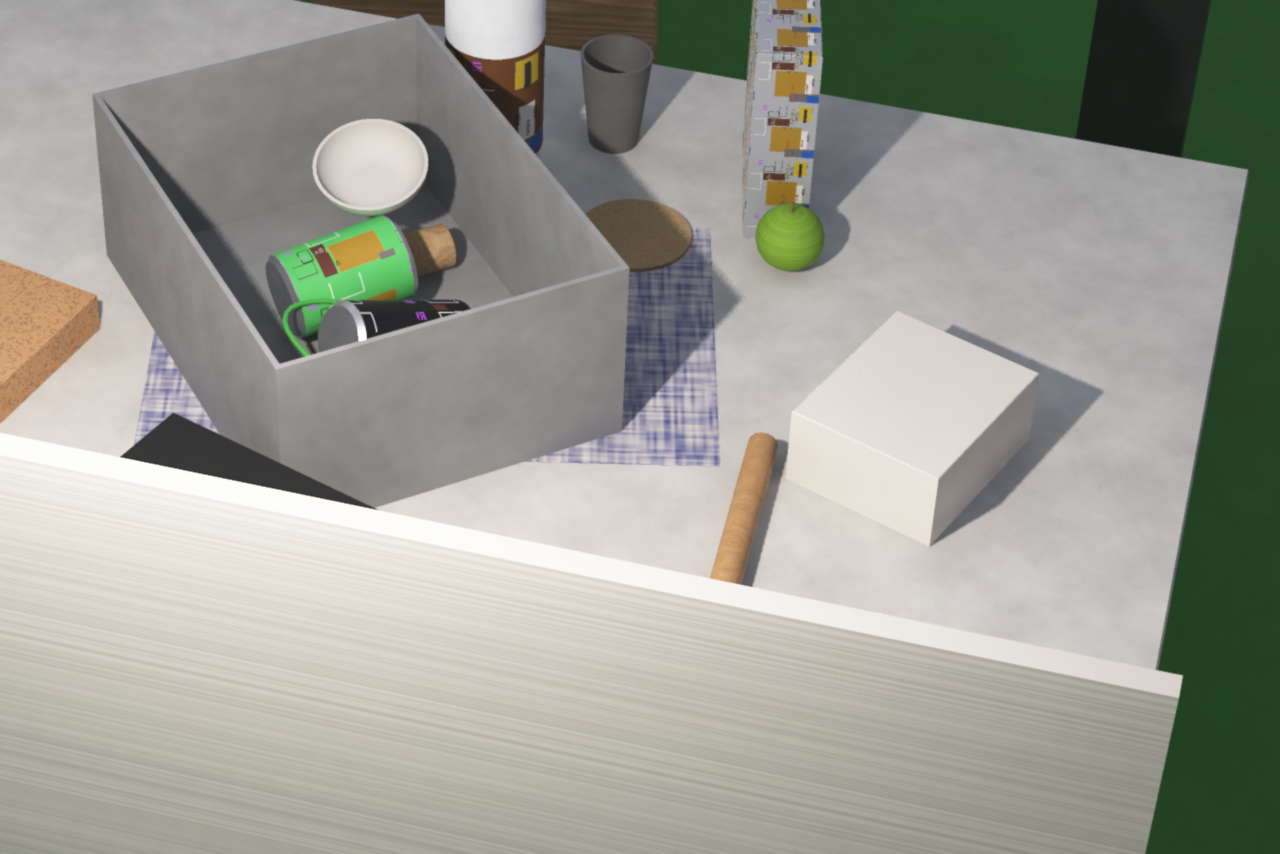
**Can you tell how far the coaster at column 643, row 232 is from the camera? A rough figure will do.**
276 centimeters

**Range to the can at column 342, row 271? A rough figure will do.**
257 centimeters

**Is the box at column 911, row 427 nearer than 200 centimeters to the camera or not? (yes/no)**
no

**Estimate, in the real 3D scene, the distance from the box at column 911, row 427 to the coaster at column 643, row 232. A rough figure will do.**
40 centimeters

